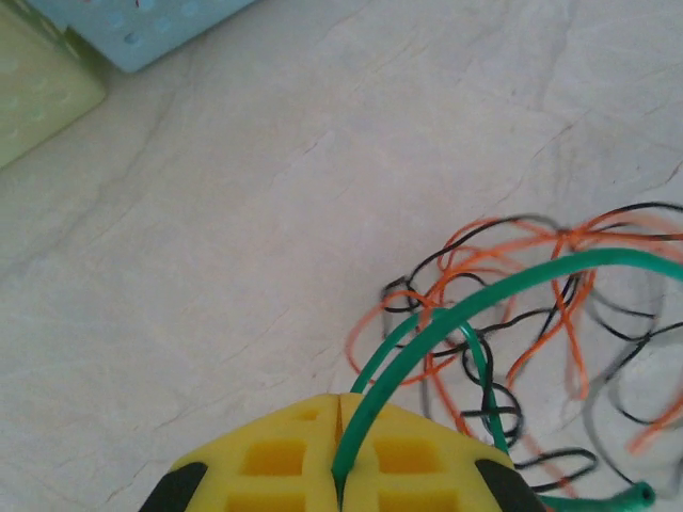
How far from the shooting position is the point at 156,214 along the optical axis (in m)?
0.208

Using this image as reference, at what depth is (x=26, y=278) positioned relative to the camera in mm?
209

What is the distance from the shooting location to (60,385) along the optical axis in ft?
0.674

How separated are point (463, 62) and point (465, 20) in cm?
2.1

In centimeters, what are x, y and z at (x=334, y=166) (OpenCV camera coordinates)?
(0.0, -4.4, 20.5)

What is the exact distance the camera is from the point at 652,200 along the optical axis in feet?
0.649

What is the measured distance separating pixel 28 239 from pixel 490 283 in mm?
231

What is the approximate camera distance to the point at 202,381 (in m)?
0.203

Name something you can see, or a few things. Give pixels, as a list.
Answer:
- green cable [470,304]

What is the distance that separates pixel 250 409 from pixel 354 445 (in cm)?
15.2

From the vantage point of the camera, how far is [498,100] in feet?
0.668

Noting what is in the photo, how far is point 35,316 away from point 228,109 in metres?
0.142

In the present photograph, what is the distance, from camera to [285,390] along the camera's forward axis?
201 millimetres

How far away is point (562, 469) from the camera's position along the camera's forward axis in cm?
19.3

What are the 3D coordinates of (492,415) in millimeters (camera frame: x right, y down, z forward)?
(71, 71, 188)
